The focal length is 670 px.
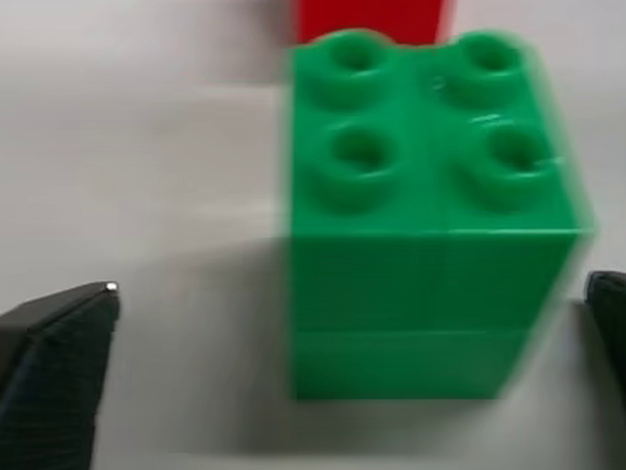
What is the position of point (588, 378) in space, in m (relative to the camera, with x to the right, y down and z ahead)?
(0.040, 0.021, 0.096)

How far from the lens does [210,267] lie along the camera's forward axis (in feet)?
0.352

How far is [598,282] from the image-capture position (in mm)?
99

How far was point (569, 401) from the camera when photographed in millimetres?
93

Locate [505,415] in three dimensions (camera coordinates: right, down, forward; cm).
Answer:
(2.7, 2.5, 9.2)

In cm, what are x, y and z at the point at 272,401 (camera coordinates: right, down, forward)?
(-0.6, 2.4, 9.3)

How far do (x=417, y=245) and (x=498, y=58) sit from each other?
1.24 inches

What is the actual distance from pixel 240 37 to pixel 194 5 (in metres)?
0.017

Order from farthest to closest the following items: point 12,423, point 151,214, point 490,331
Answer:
point 151,214 > point 490,331 > point 12,423

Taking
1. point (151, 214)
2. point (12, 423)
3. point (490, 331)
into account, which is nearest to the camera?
point (12, 423)

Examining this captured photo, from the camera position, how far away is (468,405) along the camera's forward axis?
0.093m

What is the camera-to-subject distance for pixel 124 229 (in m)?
0.112

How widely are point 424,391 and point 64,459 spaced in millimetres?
47

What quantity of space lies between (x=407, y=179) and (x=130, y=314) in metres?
0.050

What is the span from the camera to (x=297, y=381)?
3.50 inches

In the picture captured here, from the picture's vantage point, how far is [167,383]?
9.4 centimetres

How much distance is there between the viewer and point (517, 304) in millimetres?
79

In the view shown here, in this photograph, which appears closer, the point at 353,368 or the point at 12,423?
the point at 12,423

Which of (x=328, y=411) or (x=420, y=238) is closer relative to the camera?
(x=420, y=238)

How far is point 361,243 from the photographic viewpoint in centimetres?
7.2

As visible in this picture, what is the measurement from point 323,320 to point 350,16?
3.07 inches

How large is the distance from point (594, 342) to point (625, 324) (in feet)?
0.035
